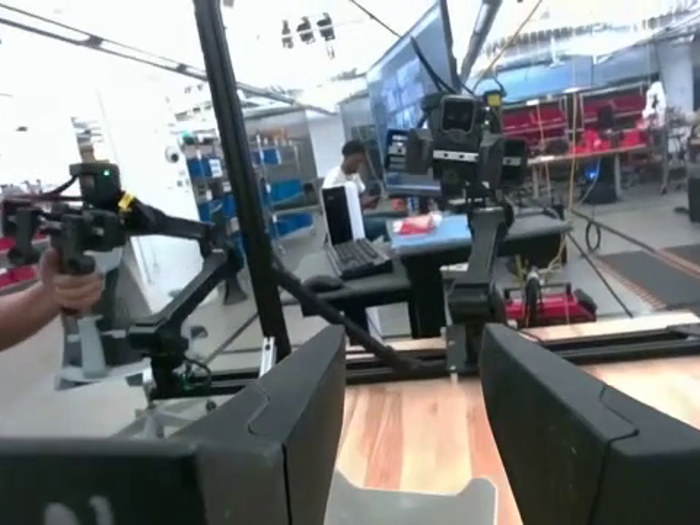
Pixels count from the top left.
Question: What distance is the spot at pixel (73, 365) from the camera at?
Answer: Approximately 206 centimeters.

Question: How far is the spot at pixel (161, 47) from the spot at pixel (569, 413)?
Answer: Approximately 429 centimeters.

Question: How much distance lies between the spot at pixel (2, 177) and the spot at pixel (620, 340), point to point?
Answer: Approximately 525 centimeters.

